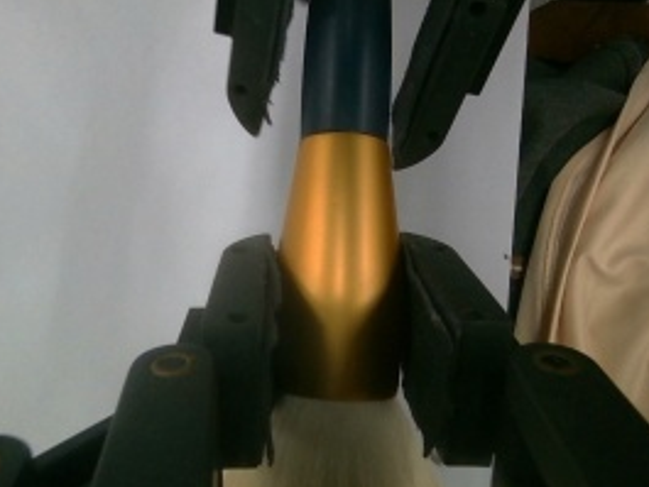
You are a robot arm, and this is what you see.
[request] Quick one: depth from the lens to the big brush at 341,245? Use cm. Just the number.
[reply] 7.9
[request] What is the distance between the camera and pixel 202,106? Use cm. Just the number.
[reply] 19.1
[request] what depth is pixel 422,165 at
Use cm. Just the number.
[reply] 20.9
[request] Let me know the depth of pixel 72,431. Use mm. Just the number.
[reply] 162
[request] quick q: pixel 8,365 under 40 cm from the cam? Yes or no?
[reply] yes
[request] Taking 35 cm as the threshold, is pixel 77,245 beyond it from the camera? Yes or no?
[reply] no
